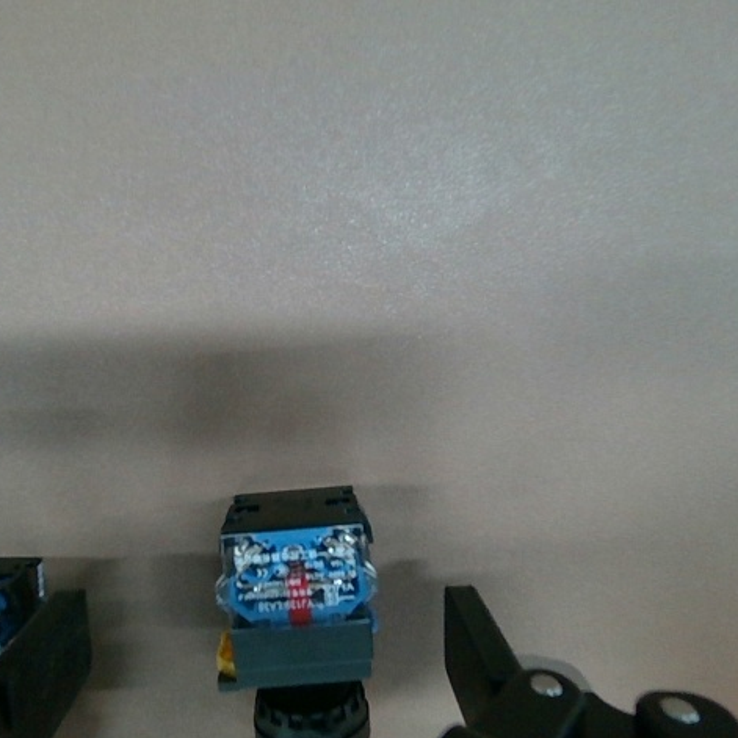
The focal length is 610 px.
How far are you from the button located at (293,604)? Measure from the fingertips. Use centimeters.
Around 2.6 cm, I'd say.
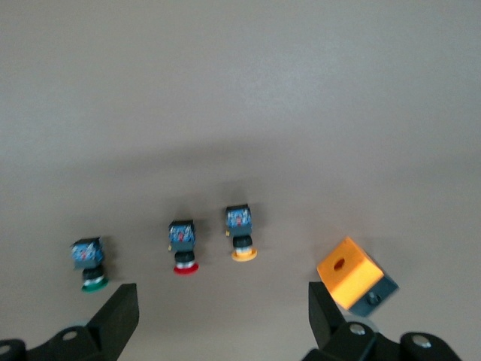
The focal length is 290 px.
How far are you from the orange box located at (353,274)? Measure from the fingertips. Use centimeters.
Around 27.8 cm, I'd say.
